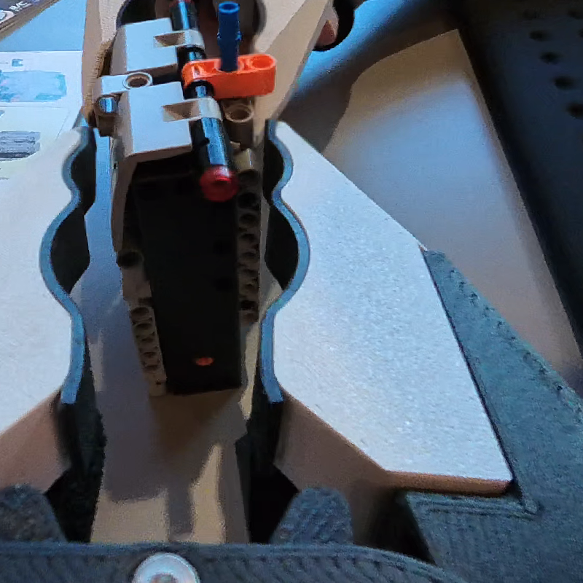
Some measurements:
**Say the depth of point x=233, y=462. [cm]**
19.9 cm

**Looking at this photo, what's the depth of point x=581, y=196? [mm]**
250 mm

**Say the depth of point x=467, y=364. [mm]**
83 mm

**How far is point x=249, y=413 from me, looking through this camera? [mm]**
209 mm

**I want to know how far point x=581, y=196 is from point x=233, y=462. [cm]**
16.7 cm

